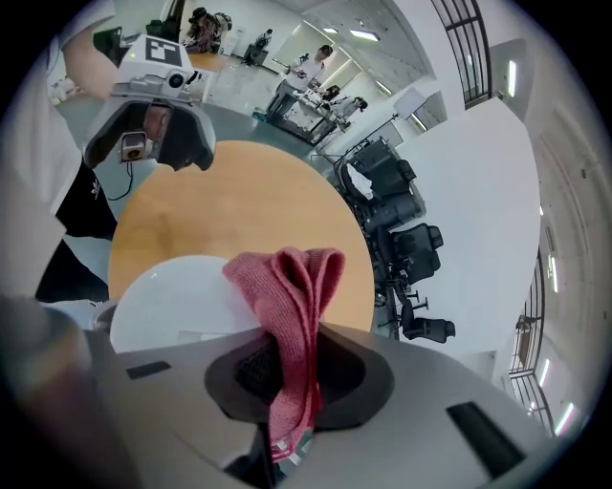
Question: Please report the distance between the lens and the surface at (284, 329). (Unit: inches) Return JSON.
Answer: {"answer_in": 3.0}

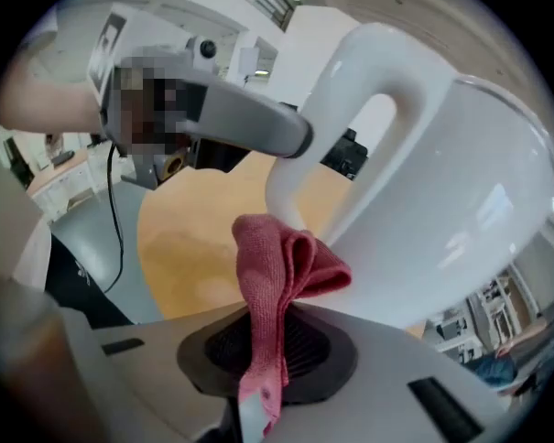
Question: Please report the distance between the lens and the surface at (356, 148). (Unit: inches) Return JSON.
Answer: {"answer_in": 83.9}

